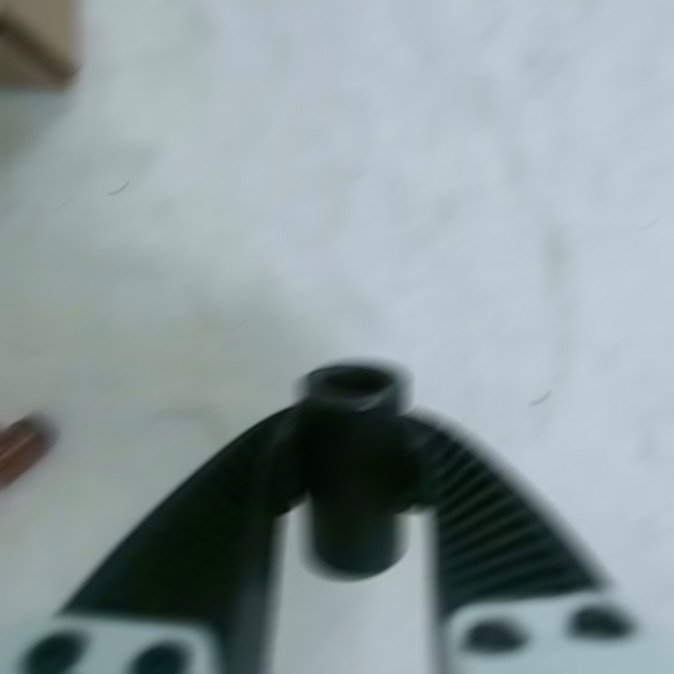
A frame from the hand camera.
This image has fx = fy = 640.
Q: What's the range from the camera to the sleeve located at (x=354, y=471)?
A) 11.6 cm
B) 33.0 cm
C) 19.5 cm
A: A
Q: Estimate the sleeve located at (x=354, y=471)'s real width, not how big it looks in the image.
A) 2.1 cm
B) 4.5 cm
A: A
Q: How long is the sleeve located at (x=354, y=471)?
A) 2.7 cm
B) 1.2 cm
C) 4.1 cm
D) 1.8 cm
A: C
